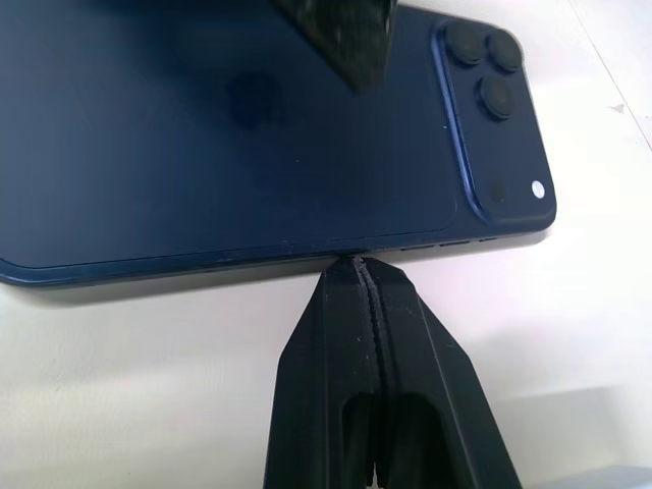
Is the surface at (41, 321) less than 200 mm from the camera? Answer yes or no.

yes

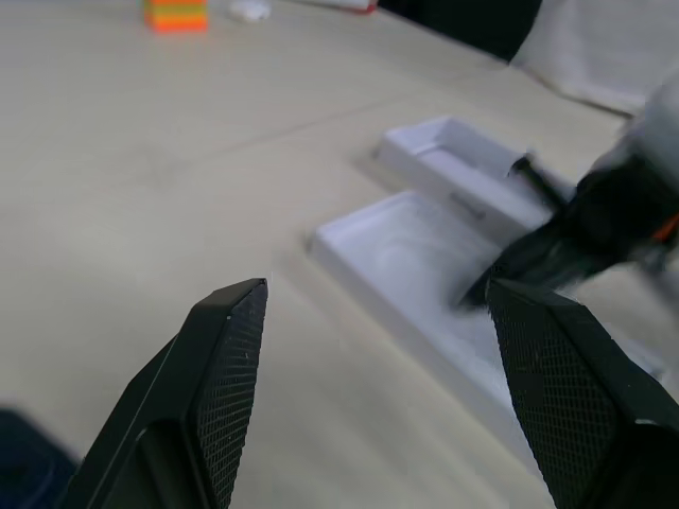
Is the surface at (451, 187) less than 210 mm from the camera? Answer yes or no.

no

